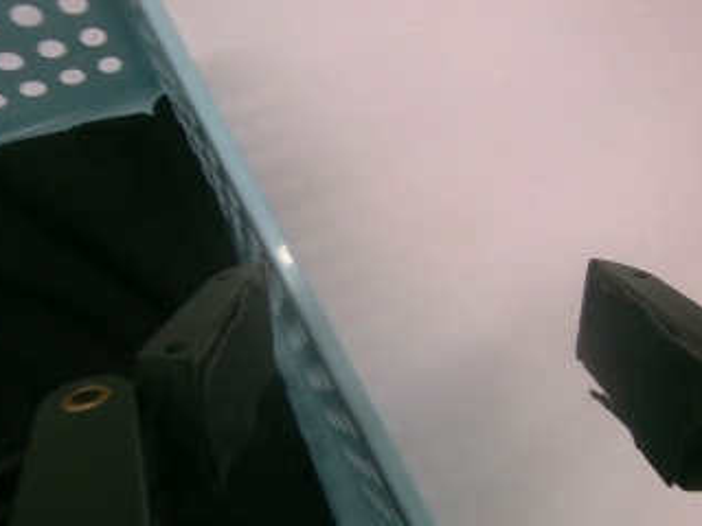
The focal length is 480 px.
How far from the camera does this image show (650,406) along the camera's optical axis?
0.248 feet

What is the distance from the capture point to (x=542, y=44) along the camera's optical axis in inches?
10.26

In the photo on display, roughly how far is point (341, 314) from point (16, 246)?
12.9 cm

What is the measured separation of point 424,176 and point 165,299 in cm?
13.0

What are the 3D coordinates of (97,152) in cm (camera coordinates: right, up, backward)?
(-10.3, 4.5, -20.1)

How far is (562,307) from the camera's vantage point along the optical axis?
0.751 feet

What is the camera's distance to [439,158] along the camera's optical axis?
0.775 feet

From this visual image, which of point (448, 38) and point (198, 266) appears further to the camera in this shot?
point (448, 38)

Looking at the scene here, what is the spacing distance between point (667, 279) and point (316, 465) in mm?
201

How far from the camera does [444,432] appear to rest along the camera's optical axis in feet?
0.683

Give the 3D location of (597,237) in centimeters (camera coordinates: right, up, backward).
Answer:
(12.9, 1.3, -24.0)

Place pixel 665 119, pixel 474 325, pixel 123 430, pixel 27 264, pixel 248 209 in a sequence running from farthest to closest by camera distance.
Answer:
pixel 665 119 > pixel 474 325 > pixel 27 264 > pixel 248 209 > pixel 123 430

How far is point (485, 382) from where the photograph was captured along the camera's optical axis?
216 millimetres

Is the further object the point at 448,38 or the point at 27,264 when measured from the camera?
the point at 448,38

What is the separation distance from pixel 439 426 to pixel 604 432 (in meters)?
0.082

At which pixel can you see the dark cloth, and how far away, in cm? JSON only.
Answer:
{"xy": [47, 286], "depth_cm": 19.0}

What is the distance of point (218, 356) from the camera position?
7.3 cm

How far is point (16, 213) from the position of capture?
7.53 inches
